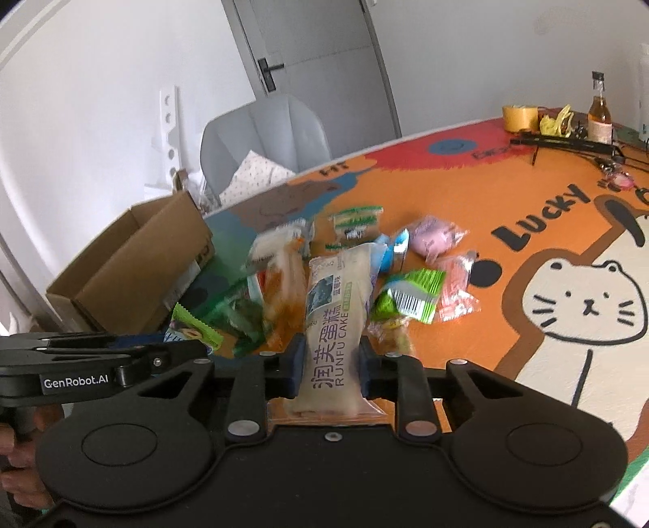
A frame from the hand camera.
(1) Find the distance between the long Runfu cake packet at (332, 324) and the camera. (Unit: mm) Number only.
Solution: 136
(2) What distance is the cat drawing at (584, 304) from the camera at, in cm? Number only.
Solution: 17
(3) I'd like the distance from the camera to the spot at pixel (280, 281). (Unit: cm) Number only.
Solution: 23
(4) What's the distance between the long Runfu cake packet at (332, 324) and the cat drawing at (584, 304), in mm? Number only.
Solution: 195
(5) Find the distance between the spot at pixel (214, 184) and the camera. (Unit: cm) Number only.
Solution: 98
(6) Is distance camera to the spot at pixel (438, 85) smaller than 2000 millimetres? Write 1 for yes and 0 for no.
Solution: 1
